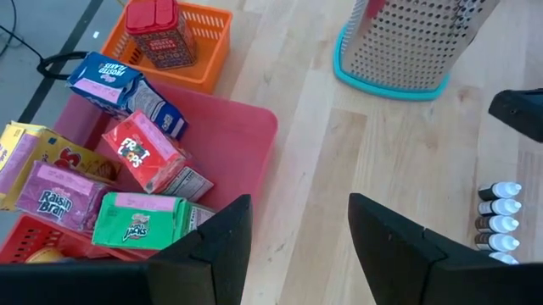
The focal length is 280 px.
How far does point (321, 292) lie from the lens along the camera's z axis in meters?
0.306

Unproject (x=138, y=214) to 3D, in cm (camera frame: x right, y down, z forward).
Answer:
(-11.2, 4.9, 22.6)

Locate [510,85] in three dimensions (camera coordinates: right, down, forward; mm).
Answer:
(314, -92, 361)

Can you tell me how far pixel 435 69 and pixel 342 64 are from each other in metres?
0.111

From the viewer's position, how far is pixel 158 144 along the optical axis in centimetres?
23.8

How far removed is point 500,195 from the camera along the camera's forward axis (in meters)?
0.292

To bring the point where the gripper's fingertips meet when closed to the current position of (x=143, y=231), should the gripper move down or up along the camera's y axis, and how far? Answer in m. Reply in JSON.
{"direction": "down", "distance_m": 0.043}

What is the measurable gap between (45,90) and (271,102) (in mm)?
1551

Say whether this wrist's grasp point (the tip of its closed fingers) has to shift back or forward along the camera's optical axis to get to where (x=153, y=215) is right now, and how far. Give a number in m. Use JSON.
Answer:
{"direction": "forward", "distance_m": 0.115}

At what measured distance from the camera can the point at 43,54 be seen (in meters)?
1.452

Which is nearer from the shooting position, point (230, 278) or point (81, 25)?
point (230, 278)

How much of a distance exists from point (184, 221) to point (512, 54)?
0.469 metres

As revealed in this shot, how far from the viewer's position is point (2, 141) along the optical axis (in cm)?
24.3

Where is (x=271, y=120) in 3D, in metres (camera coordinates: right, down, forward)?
(-0.002, -0.038, 0.308)

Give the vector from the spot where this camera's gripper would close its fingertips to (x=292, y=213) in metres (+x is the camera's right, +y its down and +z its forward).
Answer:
(0.012, 0.051, 0.224)

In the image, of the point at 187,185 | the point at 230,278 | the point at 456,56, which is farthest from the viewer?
the point at 456,56

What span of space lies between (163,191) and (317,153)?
7.60 inches

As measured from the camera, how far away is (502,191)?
0.955 ft

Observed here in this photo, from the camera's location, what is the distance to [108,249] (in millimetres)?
279

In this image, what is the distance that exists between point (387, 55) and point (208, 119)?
0.756 feet

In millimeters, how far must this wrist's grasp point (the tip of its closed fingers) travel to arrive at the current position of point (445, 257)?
57

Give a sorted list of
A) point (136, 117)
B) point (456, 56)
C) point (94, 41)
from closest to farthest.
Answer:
point (136, 117) → point (456, 56) → point (94, 41)

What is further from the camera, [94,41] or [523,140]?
[94,41]

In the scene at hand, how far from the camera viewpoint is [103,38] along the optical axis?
1.453 m

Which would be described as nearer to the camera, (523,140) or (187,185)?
(187,185)

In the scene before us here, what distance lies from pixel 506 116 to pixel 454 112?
6.76 inches

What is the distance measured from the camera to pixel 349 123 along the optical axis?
362 mm
